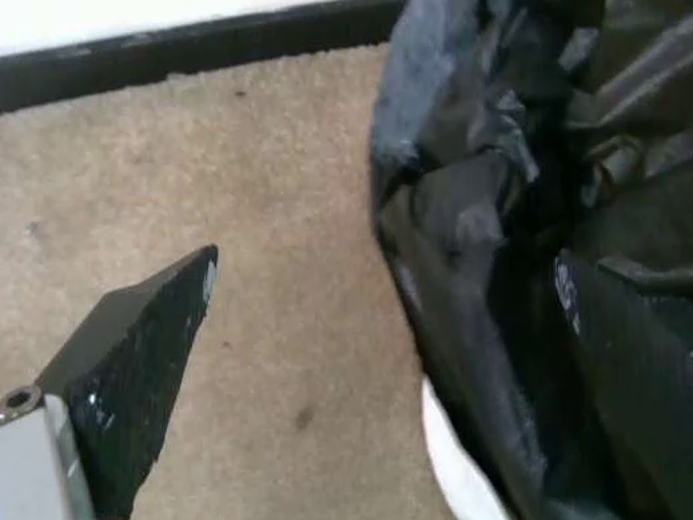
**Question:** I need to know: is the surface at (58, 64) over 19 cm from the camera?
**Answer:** yep

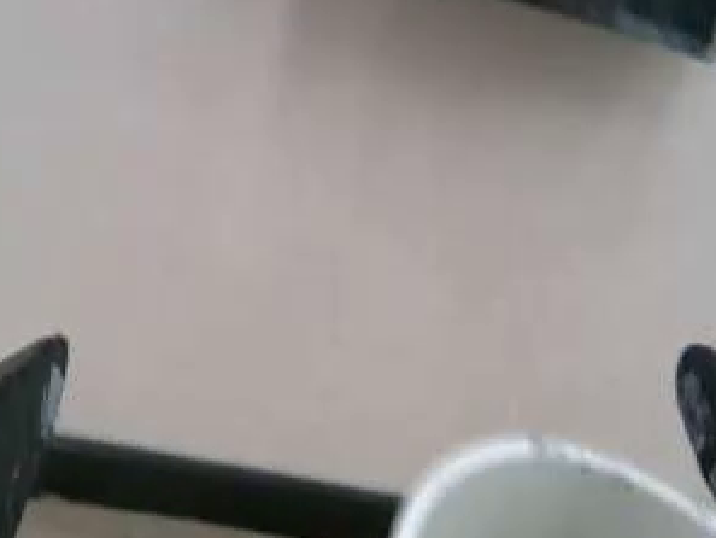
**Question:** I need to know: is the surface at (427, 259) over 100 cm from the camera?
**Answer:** nope

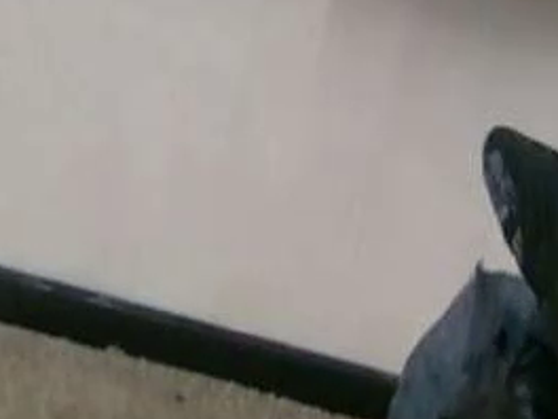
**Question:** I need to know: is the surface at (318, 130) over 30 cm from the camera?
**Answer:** yep

